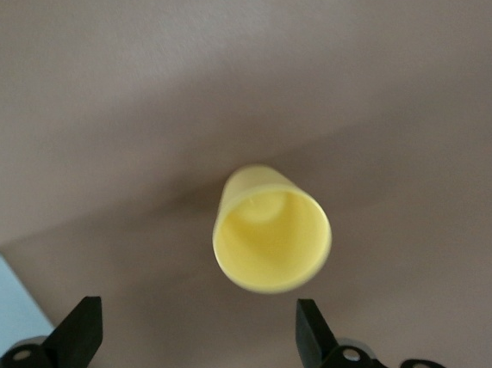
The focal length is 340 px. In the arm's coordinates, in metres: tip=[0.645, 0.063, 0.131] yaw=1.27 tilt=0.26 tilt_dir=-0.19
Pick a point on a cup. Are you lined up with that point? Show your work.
Cup: at (271, 230)
Where the gripper would land: (204, 195)
Gap right in the picture ≈ 0.057 m
Gap up in the picture ≈ -0.029 m
Picture right, in the arm's axes = (cos(yaw), sin(yaw)) = (cos(1.27), sin(1.27)) = (0.296, 0.955)
Picture up, in the arm's axes = (-sin(yaw), cos(yaw)) = (-0.955, 0.296)
Move = gap right × picture right + gap up × picture up = 0.057 × (0.296, 0.955) + (-0.029) × (-0.955, 0.296) = (0.045, 0.046) m
New position = tip + move = (0.645, 0.063) + (0.045, 0.046) = (0.690, 0.109) m
Length of the move = √(0.045² + 0.046²) = 0.064 m
Lined up (within 0.02 m)? 0.064 ≥ 0.02, so no
